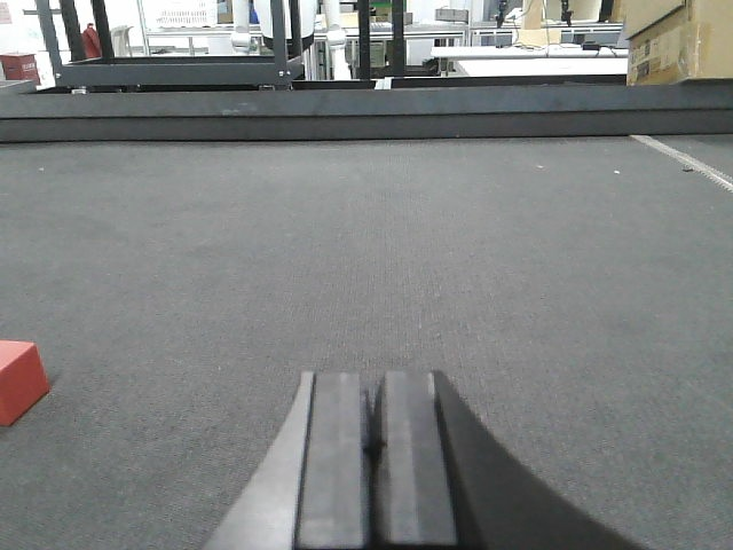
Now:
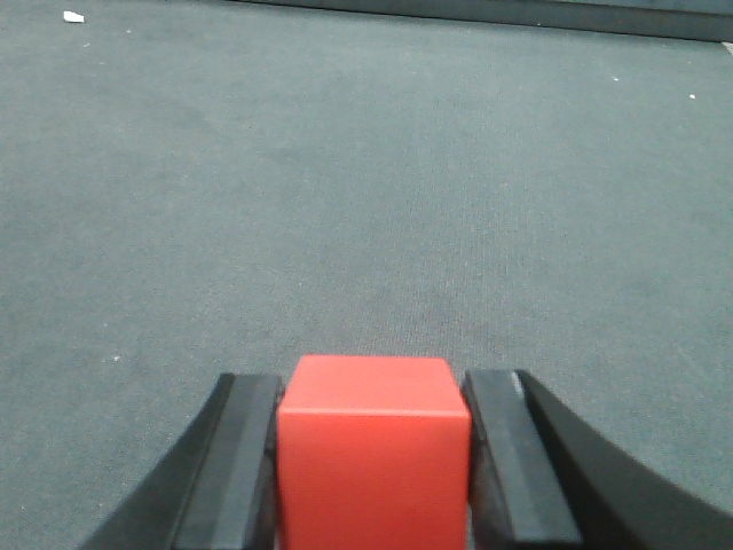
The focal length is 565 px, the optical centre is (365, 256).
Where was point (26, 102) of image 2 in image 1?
out of view
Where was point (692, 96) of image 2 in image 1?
[617, 172]
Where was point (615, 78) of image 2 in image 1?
[539, 166]
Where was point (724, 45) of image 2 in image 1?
[632, 137]
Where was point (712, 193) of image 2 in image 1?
[665, 240]
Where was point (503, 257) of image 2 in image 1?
[461, 316]
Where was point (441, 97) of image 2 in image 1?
[372, 193]
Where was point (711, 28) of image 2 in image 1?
[617, 123]
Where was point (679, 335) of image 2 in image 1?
[682, 368]
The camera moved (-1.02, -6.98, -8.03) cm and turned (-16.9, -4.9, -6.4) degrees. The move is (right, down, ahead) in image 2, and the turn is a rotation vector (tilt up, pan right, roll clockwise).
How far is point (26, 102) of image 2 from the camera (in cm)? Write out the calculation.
Match in image 1: out of view, so can't triangulate
Estimated depth ≈ 67.1 cm
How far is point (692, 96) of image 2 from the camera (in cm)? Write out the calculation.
Match in image 1: (617, 172)
Lens distortion: small
Without the rotation = (617, 172) rotated by (16.9, 4.9, 6.4) degrees = (723, 17)
Disparity in y = 17 - 96 = -79 px
Pixels from centre = 17 - 256 = -239 px
Depth = (focal length × move down - pixels from centre × move ahead) / disparity = (565 × (-6.98) - (-239) × (-8.03)) / (-79) = (-3943.7 - 1919.17) / (-79) = -5862.87 / (-79) = 74.2 cm
